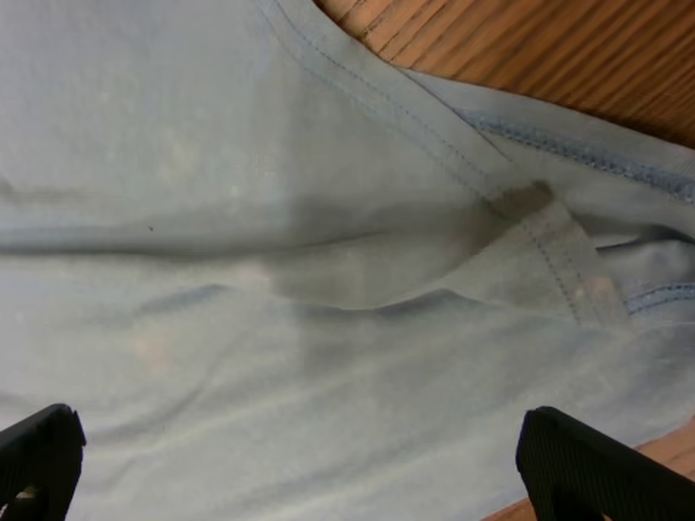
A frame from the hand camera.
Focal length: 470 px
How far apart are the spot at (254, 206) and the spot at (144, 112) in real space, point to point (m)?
Close to 0.058m.
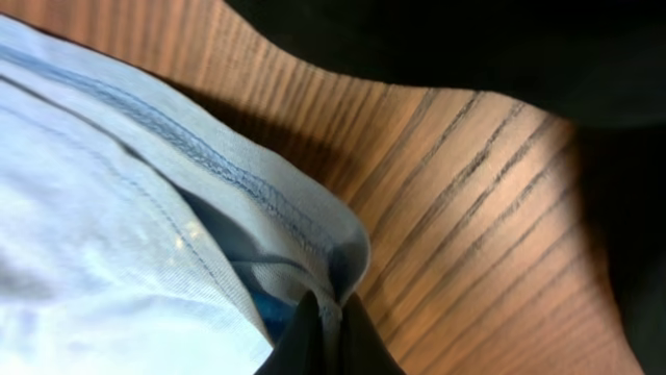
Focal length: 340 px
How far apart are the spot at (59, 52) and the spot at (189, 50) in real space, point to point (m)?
Close to 0.038m.
